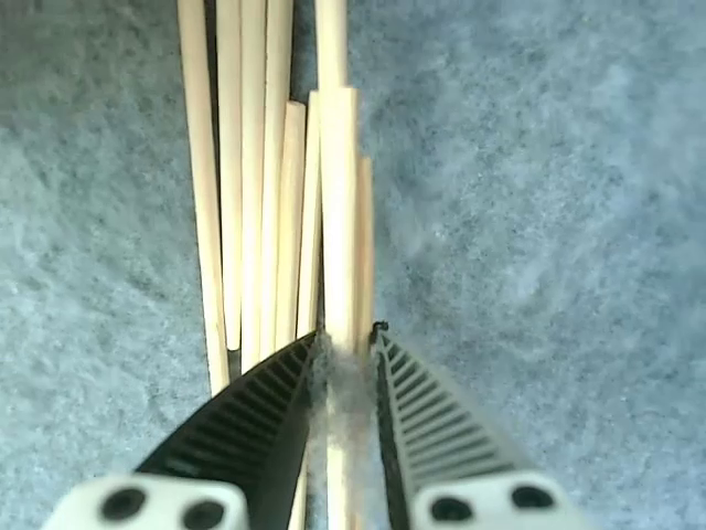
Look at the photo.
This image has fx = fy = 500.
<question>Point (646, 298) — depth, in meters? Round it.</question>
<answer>Maybe 0.14 m.</answer>
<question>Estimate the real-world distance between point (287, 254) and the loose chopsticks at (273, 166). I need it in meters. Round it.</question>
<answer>0.02 m or so.</answer>
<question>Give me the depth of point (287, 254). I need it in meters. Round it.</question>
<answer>Roughly 0.13 m from the viewpoint.</answer>
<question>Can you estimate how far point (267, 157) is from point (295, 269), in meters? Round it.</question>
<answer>Around 0.03 m, point to point.</answer>
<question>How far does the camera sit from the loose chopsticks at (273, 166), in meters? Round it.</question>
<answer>The camera is 0.12 m from the loose chopsticks at (273, 166).</answer>
